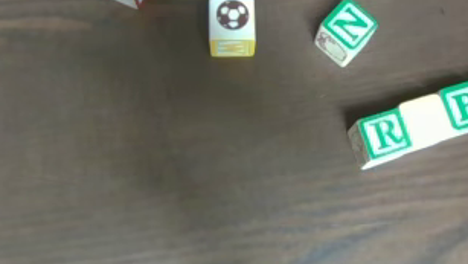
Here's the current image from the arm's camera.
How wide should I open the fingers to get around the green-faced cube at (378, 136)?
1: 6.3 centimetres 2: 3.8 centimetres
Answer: 2
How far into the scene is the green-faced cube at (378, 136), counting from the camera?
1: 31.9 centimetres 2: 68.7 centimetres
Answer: 1
